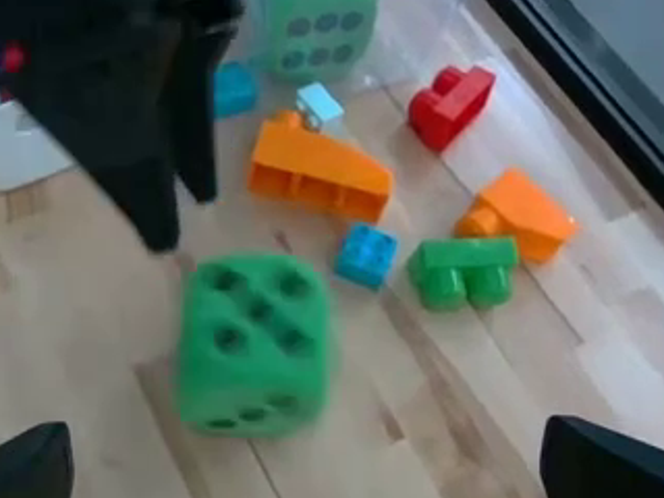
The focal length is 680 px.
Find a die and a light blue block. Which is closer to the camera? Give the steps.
Die: at (256, 343), depth ≈ 33.3 cm
Light blue block: at (320, 108), depth ≈ 47.1 cm
Comparison: 33.3 < 47.1
Closer: die
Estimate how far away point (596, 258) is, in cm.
47.7
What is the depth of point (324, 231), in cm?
46.6
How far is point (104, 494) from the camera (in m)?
0.379
